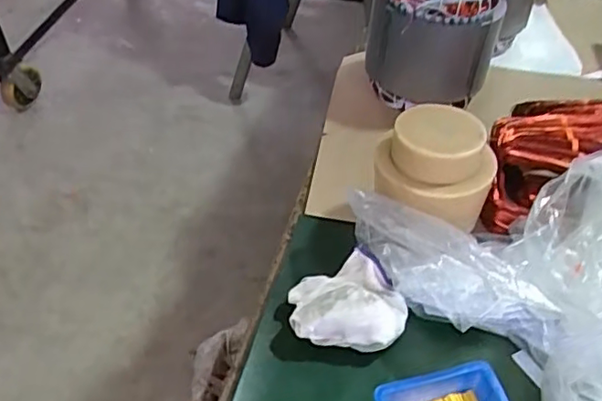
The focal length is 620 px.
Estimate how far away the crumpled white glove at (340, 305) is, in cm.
55.9
